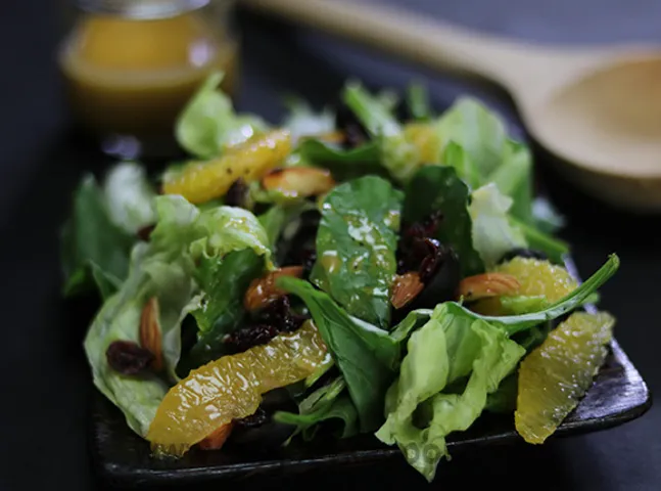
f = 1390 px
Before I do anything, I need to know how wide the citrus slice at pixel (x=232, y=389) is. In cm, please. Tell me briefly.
Something like 1.8 cm.

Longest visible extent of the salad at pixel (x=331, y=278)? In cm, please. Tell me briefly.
16.6 cm end to end.

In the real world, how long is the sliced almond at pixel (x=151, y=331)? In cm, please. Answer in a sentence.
I'd say 2.3 cm.

